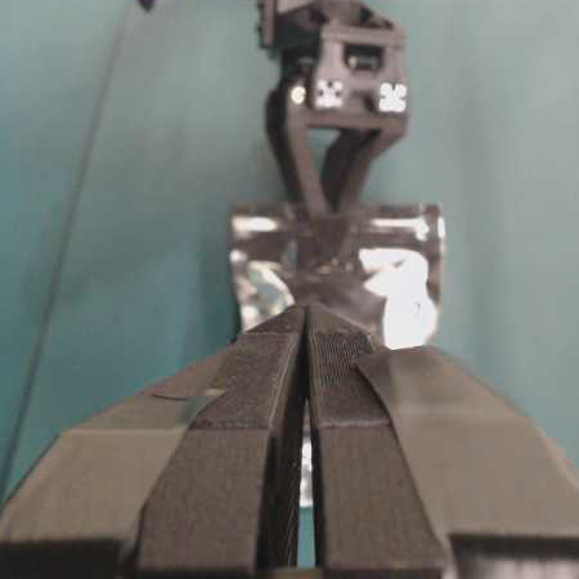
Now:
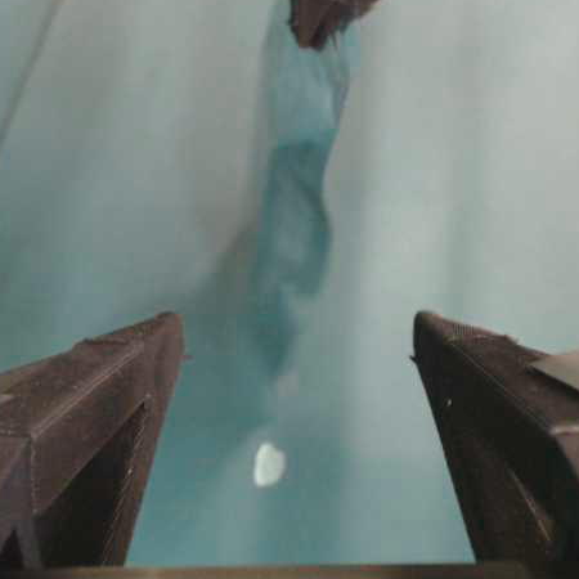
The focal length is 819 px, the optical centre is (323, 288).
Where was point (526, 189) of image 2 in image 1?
[537, 236]
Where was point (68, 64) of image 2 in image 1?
[108, 189]
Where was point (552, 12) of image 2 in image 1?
[544, 59]
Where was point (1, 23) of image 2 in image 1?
[46, 161]
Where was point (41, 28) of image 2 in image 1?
[81, 160]
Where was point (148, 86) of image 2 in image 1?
[180, 198]
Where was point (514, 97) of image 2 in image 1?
[515, 149]
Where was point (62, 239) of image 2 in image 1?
[122, 350]
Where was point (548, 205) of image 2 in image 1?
[560, 248]
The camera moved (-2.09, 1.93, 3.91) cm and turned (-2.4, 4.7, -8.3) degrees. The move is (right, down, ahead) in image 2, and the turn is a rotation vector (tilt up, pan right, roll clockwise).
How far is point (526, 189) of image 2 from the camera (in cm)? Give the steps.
Match in image 1: (537, 236)
Lens distortion: small
Corrected for the turn = (537, 236) rotated by (2.4, -4.7, 8.3) degrees = (475, 229)
Disparity in x = 475 - 526 = -51 px
Pixels from centre = 475 - 323 = 152 px
Depth = (focal length · move right - pixels from centre · move ahead) / disparity = (819 · (-2.09) - 152 · 3.91) / (-51) = (-1711.71 - 594.32) / (-51) = -2306.03 / (-51) = 45.2 cm
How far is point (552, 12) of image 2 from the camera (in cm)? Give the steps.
Match in image 1: (544, 59)
Lens distortion: small
Corrected for the turn = (544, 59) rotated by (2.4, -4.7, 8.3) degrees = (508, 56)
Disparity in x = 508 - 552 = -44 px
Pixels from centre = 508 - 323 = 185 px
Depth = (focal length · move right - pixels from centre · move ahead) / disparity = (819 · (-2.09) - 185 · 3.91) / (-44) = (-1711.71 - 723.35) / (-44) = -2435.06 / (-44) = 55.3 cm
